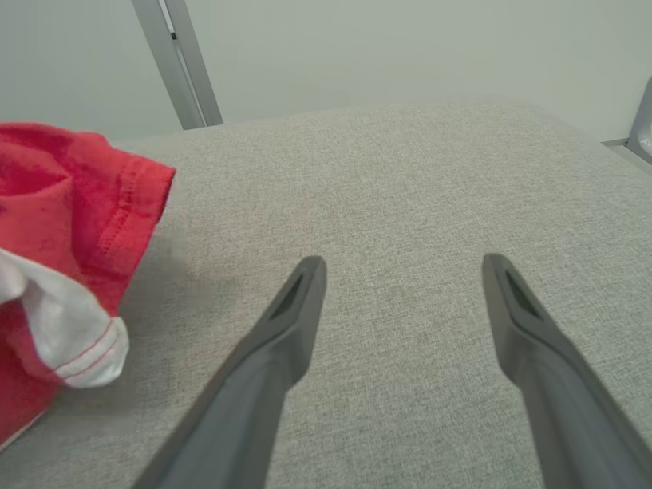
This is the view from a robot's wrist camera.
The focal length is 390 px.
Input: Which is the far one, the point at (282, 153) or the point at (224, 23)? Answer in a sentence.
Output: In this photo, of the point at (282, 153) and the point at (224, 23), the more distant one is the point at (224, 23).
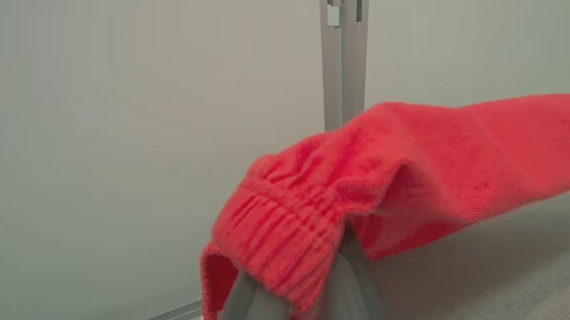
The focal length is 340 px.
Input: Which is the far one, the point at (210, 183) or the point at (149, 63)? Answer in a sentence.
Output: In this photo, of the point at (210, 183) and the point at (149, 63), the more distant one is the point at (210, 183).
